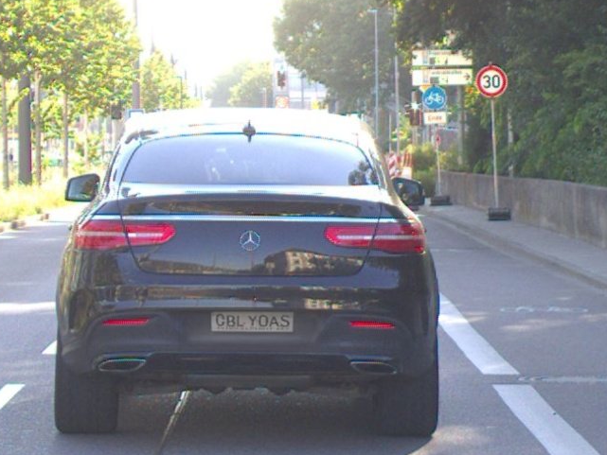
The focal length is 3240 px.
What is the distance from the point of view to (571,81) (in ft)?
204

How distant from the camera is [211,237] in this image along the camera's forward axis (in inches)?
620

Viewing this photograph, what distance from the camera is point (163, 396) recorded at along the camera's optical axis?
16599 millimetres

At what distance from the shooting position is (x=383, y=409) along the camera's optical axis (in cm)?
1668

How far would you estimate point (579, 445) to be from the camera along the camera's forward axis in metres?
17.2

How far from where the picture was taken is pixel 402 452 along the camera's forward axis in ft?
54.6

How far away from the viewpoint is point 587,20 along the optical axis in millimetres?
57166

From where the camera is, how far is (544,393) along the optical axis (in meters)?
20.5

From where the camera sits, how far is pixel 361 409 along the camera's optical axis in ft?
54.7

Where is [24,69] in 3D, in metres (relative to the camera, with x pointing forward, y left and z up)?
(73.02, 6.29, 3.53)
